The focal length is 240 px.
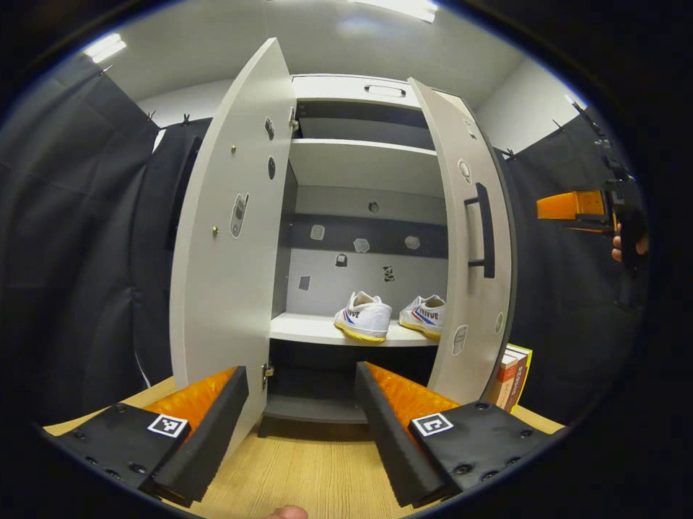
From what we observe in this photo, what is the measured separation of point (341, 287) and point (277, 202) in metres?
0.388

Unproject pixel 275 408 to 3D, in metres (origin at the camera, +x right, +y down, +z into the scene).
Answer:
(-0.126, 0.345, 0.361)

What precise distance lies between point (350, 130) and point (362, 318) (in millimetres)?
615

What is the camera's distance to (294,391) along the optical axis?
45.5 centimetres

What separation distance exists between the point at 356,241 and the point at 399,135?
1.366 ft

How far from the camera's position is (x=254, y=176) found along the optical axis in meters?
0.259

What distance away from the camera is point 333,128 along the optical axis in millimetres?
612

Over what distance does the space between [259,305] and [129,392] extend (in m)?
0.945

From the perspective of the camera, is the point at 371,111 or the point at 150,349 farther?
the point at 150,349

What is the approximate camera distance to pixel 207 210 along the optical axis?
0.158 m

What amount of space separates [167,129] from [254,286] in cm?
133.9

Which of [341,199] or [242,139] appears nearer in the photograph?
[242,139]

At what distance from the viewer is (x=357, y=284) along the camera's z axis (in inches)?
27.57

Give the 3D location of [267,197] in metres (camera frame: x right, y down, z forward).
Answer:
(-0.118, -0.110, 0.327)

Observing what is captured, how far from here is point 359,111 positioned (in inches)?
20.36

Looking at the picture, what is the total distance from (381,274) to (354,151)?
1.343 feet

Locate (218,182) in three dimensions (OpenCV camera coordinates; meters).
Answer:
(-0.109, -0.079, 0.170)

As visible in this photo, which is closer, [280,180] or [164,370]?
[280,180]

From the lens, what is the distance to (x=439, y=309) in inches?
15.66

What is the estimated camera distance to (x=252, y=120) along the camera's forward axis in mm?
221

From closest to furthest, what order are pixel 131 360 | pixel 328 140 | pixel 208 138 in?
pixel 208 138
pixel 328 140
pixel 131 360

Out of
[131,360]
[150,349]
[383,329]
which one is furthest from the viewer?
[150,349]

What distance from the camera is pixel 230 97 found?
163mm
